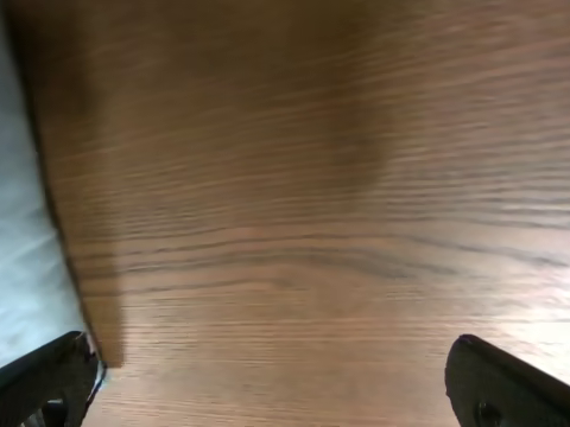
please estimate depth for the spot at pixel <92, 75>
Tell me briefly.
Estimated at 14.8 centimeters.
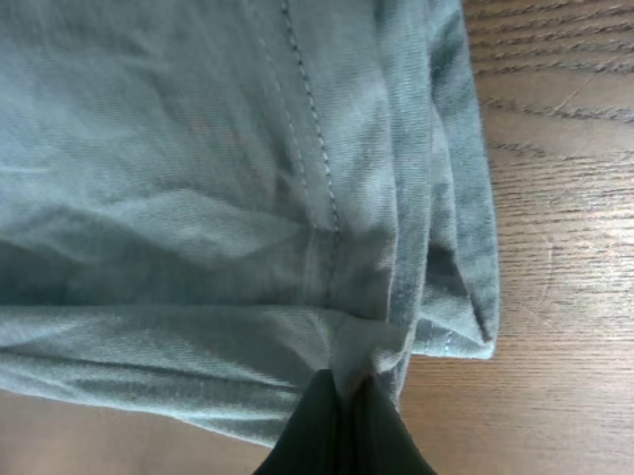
please estimate depth for the spot at pixel <66, 49>
Tell me briefly.
Estimated at 10.9 centimeters.
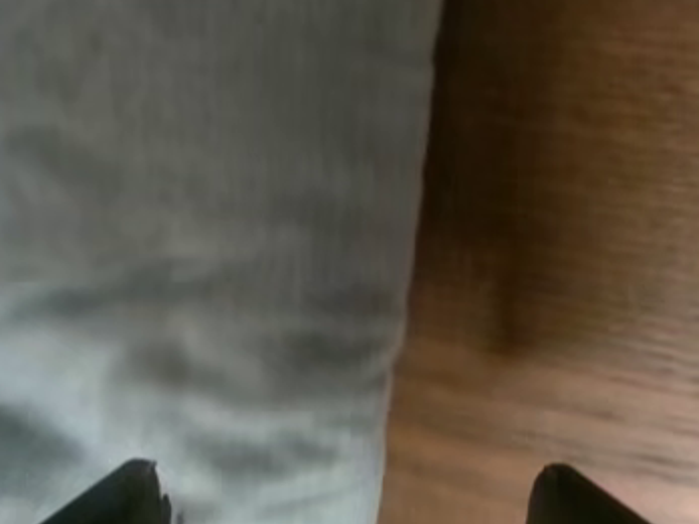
please estimate depth for the spot at pixel <579, 123>
Tell me briefly.
Estimated at 10.3 centimeters.
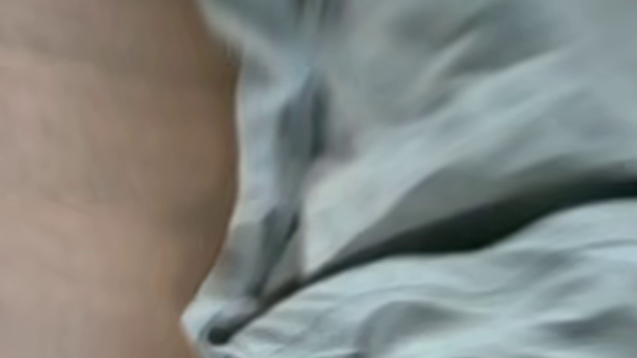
please estimate depth for the spot at pixel <429, 165>
Tell me briefly.
Estimated at 16.2 centimeters.
